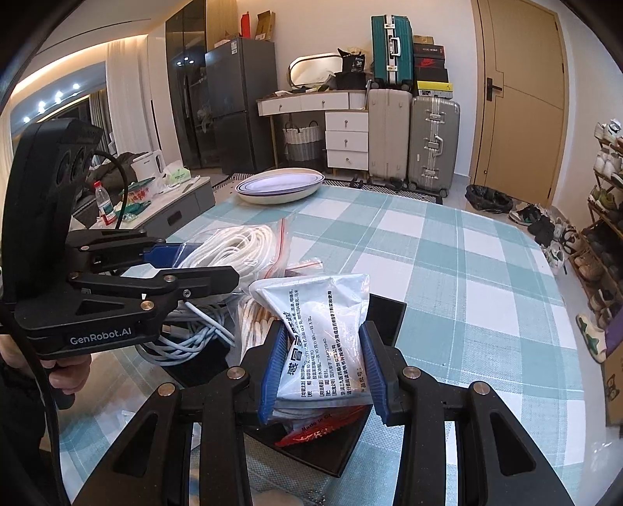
Query: Guess how far the black tray located at [387, 315] is from the lens. Give it in millimeters. Answer in a sentence.
Result: The black tray located at [387, 315] lies at roughly 159 millimeters from the camera.
Query: The white printed pouch or pixel [444, 245], farther from camera? Answer in a sentence.
Result: Comparing how far the white printed pouch and pixel [444, 245] are from the camera, the farther is pixel [444, 245].
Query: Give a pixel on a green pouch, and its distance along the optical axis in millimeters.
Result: This image doesn't seem to have a green pouch in it.
